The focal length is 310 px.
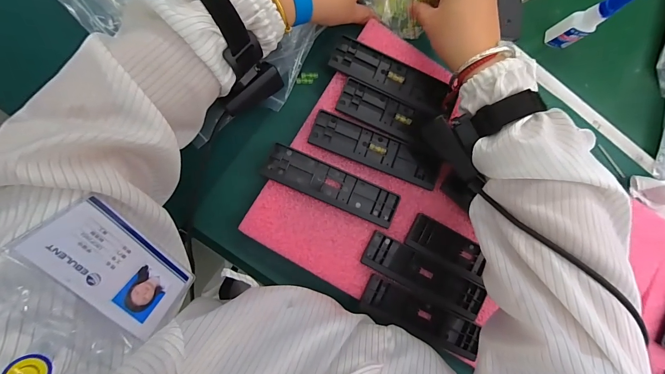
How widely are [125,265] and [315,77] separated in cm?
28.1

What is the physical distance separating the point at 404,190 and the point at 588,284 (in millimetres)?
188

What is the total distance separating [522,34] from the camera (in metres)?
0.43

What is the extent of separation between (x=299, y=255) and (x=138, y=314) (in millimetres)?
175

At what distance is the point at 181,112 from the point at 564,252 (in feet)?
1.12

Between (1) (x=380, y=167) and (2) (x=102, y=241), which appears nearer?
(2) (x=102, y=241)

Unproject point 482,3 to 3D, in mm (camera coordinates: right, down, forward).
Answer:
(147, -179, 305)

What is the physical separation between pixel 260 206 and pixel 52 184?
183 mm

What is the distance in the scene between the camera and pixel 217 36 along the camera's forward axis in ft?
0.87

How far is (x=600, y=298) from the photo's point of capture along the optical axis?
0.23m

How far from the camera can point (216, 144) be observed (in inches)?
14.04

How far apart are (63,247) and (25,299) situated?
0.03m

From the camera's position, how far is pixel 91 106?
23.0cm

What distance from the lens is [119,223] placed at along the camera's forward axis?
22.8 cm

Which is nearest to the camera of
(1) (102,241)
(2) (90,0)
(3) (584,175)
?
(1) (102,241)

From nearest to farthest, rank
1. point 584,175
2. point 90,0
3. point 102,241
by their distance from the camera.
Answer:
1. point 102,241
2. point 584,175
3. point 90,0

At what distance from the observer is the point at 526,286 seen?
0.828 ft

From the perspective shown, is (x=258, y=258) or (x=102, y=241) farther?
(x=258, y=258)

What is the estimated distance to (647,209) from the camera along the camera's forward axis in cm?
41.5

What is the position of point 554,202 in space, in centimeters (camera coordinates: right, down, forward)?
(18.5, 1.3, 26.1)

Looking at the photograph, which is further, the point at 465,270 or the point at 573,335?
the point at 465,270

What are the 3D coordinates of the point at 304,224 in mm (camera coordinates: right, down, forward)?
(-33, 43, 361)

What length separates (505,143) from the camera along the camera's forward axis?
0.27 metres
